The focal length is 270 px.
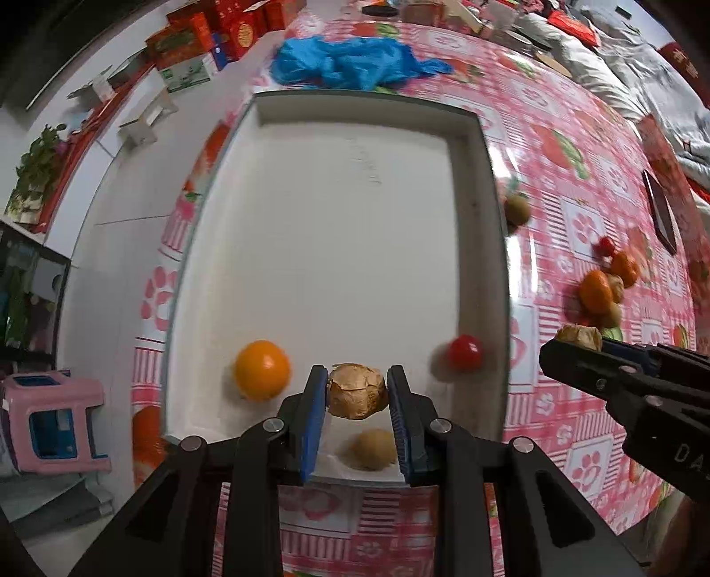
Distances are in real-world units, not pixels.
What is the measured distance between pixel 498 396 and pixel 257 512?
151mm

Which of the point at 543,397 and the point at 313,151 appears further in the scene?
the point at 313,151

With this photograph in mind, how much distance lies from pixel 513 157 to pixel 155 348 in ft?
1.197

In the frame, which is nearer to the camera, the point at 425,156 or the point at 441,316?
the point at 441,316

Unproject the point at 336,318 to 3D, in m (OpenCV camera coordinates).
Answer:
(-0.014, 0.010, 0.180)

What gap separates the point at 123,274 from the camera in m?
0.762

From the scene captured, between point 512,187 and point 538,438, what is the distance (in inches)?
8.84

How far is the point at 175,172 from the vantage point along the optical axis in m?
0.877

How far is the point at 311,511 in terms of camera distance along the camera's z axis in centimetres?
15.3

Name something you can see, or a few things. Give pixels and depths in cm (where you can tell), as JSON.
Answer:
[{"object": "orange", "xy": [262, 369], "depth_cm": 14.3}, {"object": "red cherry tomato", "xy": [464, 351], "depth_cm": 16.2}, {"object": "brown walnut", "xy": [356, 391], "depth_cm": 10.8}, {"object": "white tray", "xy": [496, 248], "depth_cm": 17.3}, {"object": "small tan fruit", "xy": [371, 448], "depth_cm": 14.4}, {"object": "crumpled blue plastic bag", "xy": [350, 61]}]

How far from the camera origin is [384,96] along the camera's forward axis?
192 mm

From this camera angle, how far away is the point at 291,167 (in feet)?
0.677

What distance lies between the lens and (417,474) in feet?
0.216

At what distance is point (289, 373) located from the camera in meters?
0.155

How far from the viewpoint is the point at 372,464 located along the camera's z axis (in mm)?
143

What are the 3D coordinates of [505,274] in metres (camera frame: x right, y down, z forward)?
(0.096, -0.019, 0.160)

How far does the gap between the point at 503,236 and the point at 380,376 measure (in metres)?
0.127

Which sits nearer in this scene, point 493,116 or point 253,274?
point 253,274
